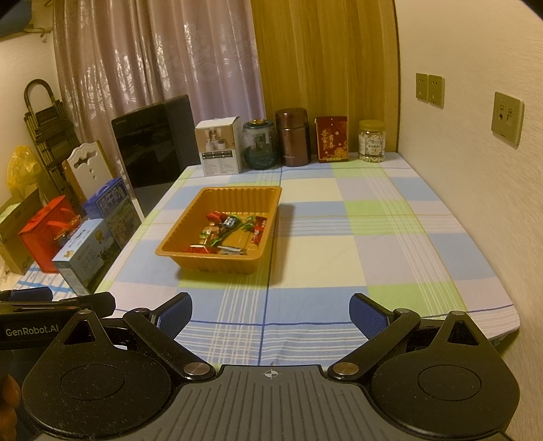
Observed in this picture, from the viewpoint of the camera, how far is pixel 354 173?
0.765m

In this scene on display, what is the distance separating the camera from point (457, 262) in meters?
0.407

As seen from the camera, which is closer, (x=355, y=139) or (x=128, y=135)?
(x=355, y=139)

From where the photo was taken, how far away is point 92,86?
1.422m

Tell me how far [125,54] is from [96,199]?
1311 mm

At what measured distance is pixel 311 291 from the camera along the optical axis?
418 millimetres

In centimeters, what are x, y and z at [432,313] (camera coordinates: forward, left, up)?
(33.4, -26.3, -12.7)

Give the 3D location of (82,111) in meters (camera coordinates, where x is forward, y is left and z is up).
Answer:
(1.570, 1.637, 1.079)

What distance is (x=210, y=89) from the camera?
1517 millimetres

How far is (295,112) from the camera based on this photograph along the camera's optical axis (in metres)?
0.754

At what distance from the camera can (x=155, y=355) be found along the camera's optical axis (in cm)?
6.1

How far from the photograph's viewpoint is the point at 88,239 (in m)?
0.797

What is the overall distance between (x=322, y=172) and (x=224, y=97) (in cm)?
118.4

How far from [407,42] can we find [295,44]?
0.386 meters

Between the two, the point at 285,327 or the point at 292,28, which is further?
the point at 292,28

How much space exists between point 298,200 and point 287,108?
1.211 feet

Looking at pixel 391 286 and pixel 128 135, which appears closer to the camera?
pixel 391 286

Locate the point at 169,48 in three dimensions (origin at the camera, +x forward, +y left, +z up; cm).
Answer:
(133.0, 70.6, 131.3)

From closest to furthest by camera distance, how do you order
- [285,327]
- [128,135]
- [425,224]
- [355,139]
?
[285,327], [425,224], [355,139], [128,135]

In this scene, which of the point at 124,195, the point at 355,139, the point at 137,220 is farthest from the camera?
the point at 137,220

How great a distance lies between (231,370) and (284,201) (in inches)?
24.63

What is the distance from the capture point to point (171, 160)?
40.87 inches

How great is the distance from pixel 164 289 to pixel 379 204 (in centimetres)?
54.0
